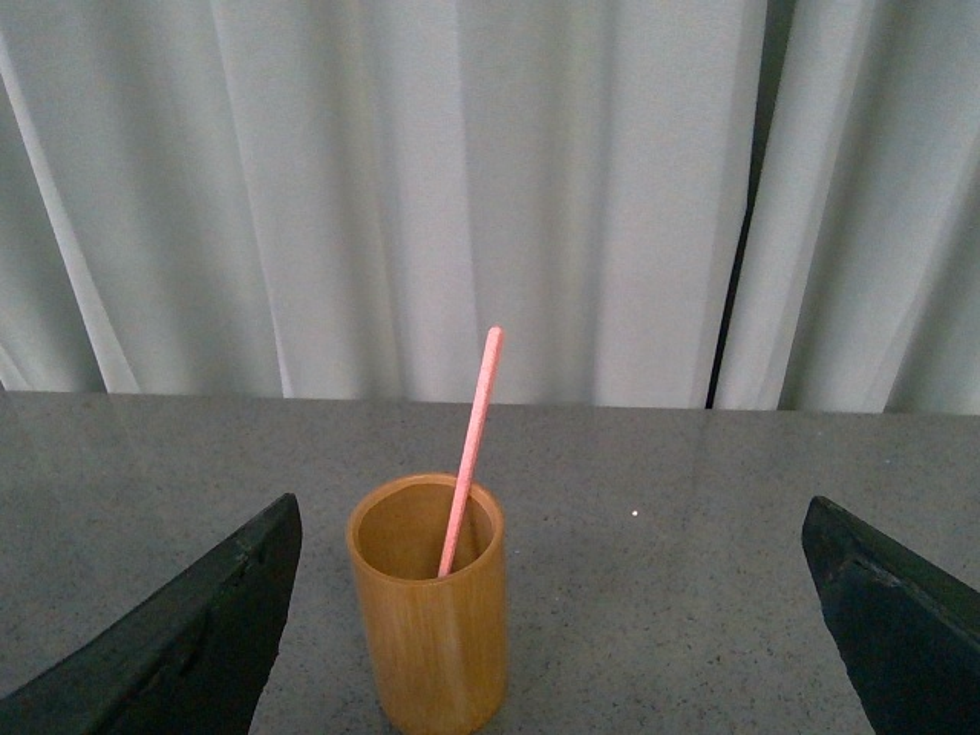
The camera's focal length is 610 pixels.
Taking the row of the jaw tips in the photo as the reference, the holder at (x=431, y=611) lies below it.
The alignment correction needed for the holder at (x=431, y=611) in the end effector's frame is 1.4 inches left and 6.8 inches down.
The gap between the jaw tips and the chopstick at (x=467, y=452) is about 9.1 inches.
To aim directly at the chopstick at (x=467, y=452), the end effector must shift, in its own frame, down.
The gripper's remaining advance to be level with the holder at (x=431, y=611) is 4.6 inches.
